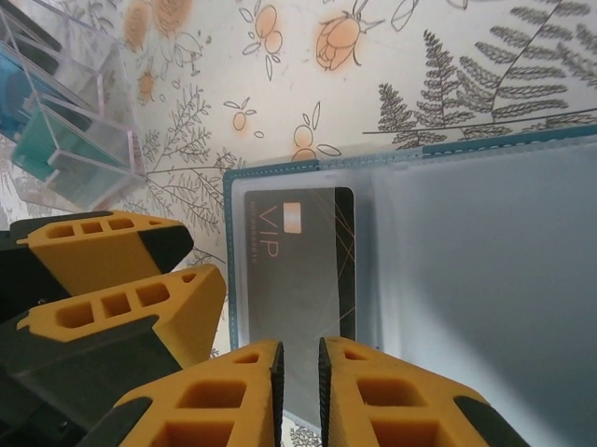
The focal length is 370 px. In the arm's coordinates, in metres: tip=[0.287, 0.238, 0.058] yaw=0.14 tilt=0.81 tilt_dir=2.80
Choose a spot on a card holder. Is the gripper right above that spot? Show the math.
Card holder: at (476, 241)
Spot straight below the gripper: (388, 311)
Offset right in the image ≈ 0.027 m
Offset up in the image ≈ 0.027 m
Image right, in the arm's axes = (cos(yaw), sin(yaw)) = (cos(0.14), sin(0.14)) = (0.990, 0.140)
Image up, in the arm's axes = (-sin(yaw), cos(yaw)) = (-0.140, 0.990)
Move = offset right * image right + offset up * image up = 0.027 * (0.990, 0.140) + 0.027 * (-0.140, 0.990) = (0.023, 0.031) m
New position = tip + move = (0.287, 0.238) + (0.023, 0.031) = (0.310, 0.269) m
Length of the move = sqrt(0.023^2 + 0.031^2) = 0.039 m
Lined up (within 0.02 m)? 0.039 >= 0.02, so no
